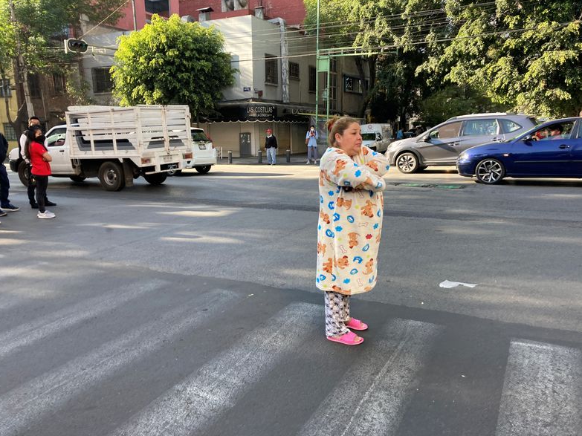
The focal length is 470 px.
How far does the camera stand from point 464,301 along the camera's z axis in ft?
14.1

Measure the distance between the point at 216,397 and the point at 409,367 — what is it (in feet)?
4.19

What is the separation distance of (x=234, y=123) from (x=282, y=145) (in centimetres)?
372

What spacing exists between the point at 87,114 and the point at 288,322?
33.1ft

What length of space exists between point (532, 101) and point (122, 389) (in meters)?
21.0

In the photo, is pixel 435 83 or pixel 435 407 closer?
pixel 435 407

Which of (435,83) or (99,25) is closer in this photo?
(435,83)

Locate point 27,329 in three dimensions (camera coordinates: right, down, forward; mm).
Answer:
(-2180, 921, 3900)

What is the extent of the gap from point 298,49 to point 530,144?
23.1 m

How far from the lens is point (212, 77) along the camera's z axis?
27.2 metres

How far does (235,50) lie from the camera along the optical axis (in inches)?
1113

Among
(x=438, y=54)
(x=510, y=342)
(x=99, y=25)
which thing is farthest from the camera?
(x=99, y=25)

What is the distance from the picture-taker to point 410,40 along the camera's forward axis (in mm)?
24914

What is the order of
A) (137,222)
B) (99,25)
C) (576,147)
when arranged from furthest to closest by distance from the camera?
(99,25) > (576,147) > (137,222)

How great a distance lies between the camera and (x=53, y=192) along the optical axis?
12345mm

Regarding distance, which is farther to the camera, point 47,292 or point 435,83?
point 435,83

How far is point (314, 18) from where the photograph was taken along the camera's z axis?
30527 millimetres

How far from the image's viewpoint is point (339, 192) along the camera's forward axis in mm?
3257

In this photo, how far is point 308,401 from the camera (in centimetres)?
279

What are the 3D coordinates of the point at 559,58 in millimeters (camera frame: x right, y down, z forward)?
(10206, -6077, 17928)

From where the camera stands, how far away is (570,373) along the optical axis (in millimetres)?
2993

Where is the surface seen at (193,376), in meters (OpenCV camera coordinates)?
(-0.64, 1.04, 3.10)

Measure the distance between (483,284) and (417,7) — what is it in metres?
22.9
